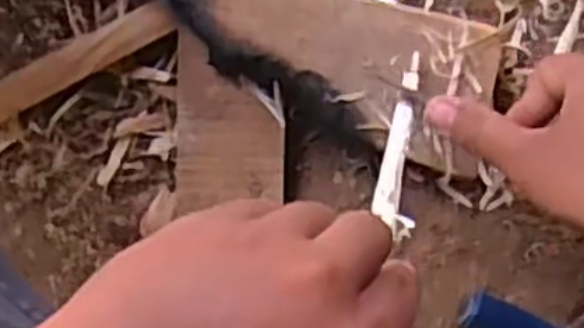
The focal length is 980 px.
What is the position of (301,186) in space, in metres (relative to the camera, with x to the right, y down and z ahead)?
(0.005, 0.013, 0.555)

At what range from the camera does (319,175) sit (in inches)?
21.91

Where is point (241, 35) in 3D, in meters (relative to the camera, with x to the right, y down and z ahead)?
(-0.027, -0.069, 0.525)

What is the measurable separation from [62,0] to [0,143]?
8.5 cm

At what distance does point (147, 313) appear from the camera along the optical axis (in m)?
0.294

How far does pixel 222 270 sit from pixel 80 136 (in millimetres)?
260

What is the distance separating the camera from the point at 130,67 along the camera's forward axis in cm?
54.8

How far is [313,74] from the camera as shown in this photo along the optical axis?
0.529 metres

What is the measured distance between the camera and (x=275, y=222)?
1.083 ft

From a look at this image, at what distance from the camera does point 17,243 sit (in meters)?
0.536

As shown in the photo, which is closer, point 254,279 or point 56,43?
point 254,279

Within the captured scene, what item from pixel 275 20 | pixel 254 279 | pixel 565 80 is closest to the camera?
pixel 254 279

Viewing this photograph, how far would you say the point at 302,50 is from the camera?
52.6 cm

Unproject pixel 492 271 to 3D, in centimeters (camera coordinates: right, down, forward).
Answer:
(11.3, 6.1, 54.4)

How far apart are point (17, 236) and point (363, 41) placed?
0.706ft

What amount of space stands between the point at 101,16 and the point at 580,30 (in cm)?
27.2

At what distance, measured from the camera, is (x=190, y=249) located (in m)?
0.314

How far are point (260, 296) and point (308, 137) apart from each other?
263mm

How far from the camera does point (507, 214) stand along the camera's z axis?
1.789 ft

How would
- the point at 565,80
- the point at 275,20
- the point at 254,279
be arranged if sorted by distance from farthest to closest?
the point at 275,20 → the point at 565,80 → the point at 254,279

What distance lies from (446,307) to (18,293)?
262 millimetres

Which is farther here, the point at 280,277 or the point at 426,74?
the point at 426,74

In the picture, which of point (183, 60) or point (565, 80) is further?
point (183, 60)
